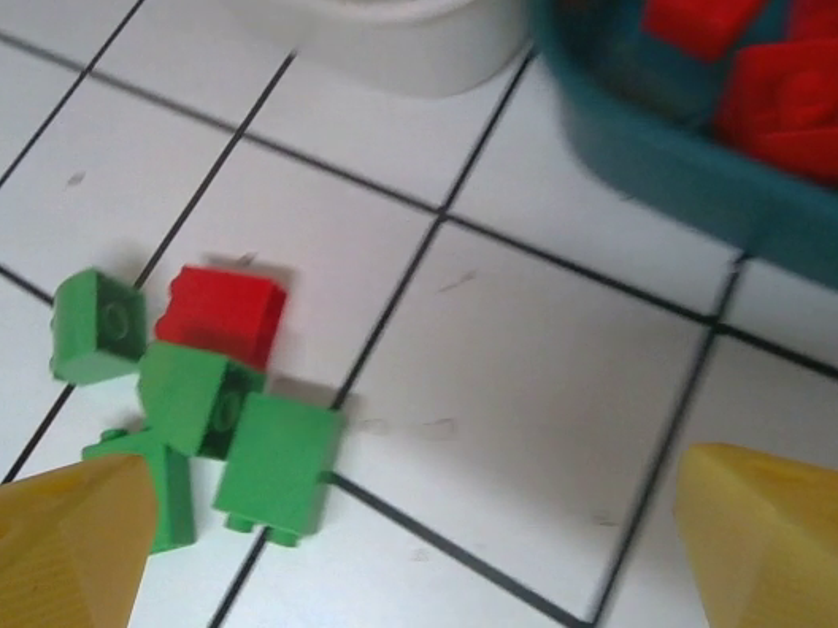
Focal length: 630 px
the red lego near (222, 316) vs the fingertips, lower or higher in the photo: higher
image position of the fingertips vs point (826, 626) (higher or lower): higher
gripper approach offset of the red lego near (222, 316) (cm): 12
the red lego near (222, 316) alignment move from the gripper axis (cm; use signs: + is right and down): -6, 5
